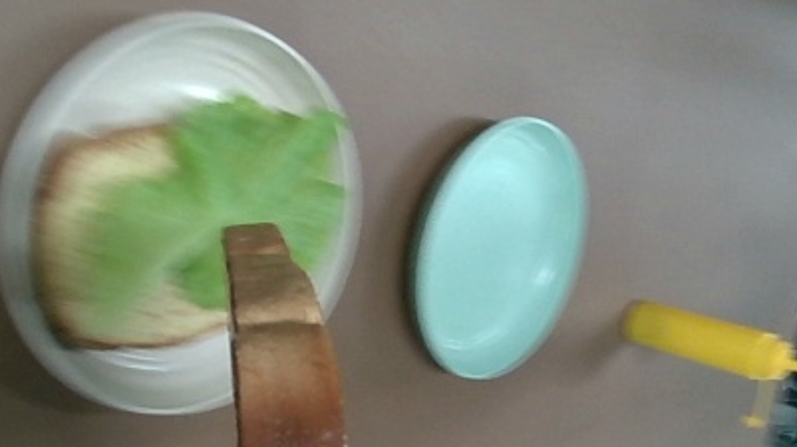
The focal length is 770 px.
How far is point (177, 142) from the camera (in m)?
0.364
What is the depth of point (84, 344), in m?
0.373
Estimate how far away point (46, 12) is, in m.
0.332
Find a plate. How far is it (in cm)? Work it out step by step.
Location: (503, 221)
Edges: (467, 375), (532, 117)
Apparent size = √((532 − 467)² + (375 − 117)²) = 266 px
Real size ≈ 19.9 cm
Distance = focal length × real size ÷ apparent size = 770 × 19.9 ÷ 266 = 57.6 cm
